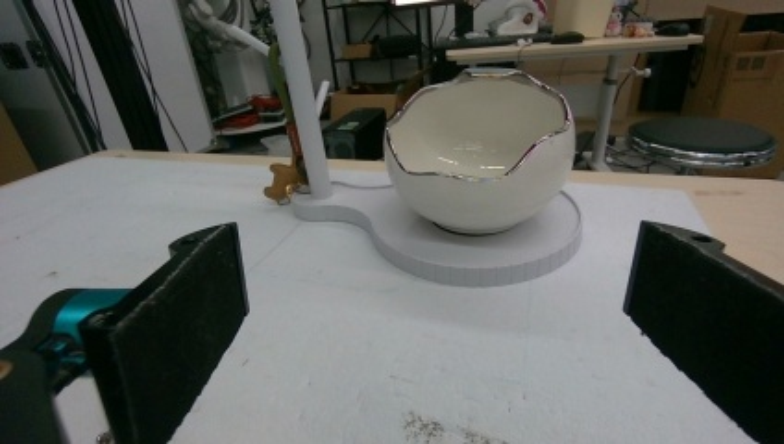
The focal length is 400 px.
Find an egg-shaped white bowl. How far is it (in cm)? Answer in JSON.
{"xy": [479, 137], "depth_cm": 33.6}
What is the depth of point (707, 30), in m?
1.77
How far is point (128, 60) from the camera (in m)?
1.19
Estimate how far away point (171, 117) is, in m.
2.40
